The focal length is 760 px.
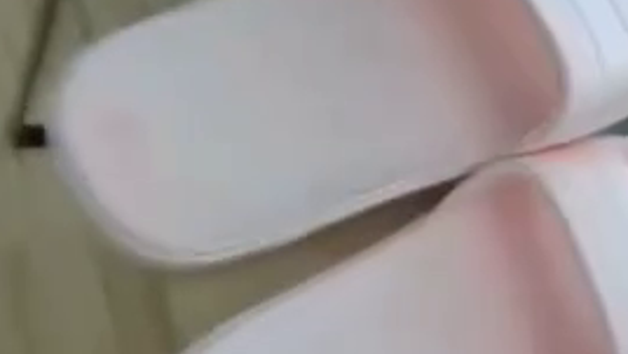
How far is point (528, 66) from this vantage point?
272mm

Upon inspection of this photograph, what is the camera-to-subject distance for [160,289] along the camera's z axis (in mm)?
387

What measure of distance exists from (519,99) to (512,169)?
1.08 inches

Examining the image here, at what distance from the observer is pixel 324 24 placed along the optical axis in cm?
26.1

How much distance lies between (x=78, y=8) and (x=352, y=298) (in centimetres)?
26.8

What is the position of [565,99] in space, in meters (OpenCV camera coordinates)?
(0.089, -0.028, 0.261)

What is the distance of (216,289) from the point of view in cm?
39.5

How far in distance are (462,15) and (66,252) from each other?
21.6 cm

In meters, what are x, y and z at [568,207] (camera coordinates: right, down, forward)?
(0.087, 0.010, 0.251)

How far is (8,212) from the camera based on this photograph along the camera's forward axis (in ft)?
1.23

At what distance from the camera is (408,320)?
0.23m

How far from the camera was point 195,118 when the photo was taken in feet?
0.77

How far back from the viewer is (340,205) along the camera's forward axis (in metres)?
0.24

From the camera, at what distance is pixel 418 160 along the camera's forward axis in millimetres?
250

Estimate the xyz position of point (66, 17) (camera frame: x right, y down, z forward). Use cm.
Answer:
(-12.2, -7.9, 42.4)

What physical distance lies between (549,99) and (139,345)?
0.22m

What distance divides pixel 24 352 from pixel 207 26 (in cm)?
18.8

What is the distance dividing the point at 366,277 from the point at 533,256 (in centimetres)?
6.4
